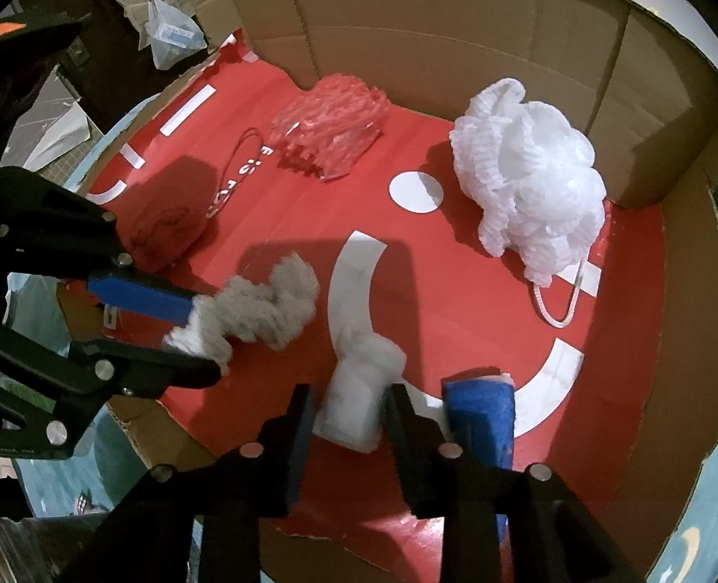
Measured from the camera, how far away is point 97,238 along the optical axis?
96 mm

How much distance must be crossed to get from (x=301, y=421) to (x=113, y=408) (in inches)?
3.83

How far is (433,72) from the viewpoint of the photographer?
0.164 m

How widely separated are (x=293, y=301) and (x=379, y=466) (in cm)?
8.1

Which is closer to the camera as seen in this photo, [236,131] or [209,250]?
[209,250]

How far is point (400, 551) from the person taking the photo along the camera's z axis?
9.8 cm

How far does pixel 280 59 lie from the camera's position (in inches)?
8.24

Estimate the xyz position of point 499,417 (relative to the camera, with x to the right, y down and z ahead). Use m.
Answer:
(0.056, 0.048, 0.104)

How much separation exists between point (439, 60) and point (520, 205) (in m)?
0.124

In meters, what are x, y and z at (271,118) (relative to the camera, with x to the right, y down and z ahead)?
(-0.072, -0.148, 0.223)

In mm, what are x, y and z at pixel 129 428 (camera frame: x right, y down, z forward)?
(-102, 59, 98)

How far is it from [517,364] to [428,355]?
44 mm

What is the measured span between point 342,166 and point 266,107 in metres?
0.119

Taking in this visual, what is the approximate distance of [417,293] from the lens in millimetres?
147

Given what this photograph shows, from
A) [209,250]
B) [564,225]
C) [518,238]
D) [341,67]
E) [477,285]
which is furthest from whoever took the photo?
[341,67]

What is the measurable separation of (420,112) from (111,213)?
212 mm

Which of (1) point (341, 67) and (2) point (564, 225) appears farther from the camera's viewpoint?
(1) point (341, 67)

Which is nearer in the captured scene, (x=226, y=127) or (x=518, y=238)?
(x=518, y=238)

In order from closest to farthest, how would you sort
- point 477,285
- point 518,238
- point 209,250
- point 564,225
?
point 564,225 → point 518,238 → point 477,285 → point 209,250

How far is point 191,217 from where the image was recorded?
6.15 inches

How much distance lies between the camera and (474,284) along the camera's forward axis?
145 millimetres

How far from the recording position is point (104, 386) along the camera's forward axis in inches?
2.71

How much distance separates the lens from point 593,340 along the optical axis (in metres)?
0.124
